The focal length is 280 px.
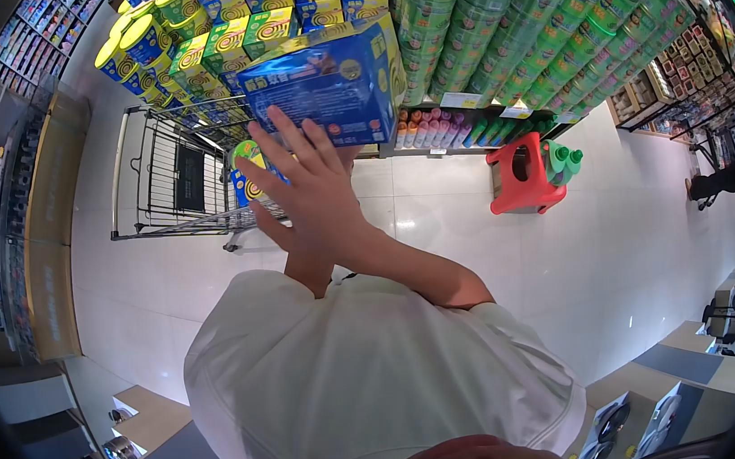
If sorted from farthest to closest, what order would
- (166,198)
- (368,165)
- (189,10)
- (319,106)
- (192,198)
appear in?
(368,165)
(192,198)
(166,198)
(189,10)
(319,106)

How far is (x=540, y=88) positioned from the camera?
2.647 ft

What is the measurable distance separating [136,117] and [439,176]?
156.1 centimetres

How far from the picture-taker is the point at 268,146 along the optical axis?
0.247m

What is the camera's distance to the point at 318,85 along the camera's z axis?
0.211 metres

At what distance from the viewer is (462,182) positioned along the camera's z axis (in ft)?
5.120

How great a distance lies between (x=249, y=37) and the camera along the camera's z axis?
0.575m

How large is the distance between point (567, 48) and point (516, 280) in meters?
1.331

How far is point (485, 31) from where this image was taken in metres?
0.527

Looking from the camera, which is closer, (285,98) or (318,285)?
(285,98)

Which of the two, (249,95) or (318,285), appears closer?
(249,95)

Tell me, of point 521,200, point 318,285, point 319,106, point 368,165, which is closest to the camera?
point 319,106

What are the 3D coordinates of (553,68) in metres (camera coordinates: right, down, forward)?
(0.653, -0.543, 0.678)

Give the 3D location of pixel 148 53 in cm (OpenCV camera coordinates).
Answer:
(-66.2, -49.9, 49.8)

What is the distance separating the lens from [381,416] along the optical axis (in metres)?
0.186

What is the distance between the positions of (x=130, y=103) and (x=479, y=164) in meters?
1.844

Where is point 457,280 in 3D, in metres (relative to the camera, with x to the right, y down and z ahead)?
(0.125, 0.073, 0.371)

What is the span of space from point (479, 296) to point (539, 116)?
4.184 ft

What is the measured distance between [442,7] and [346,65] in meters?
0.528

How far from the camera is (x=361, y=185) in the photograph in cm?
151.0

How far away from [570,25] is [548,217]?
1312 mm

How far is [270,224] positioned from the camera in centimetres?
26.7
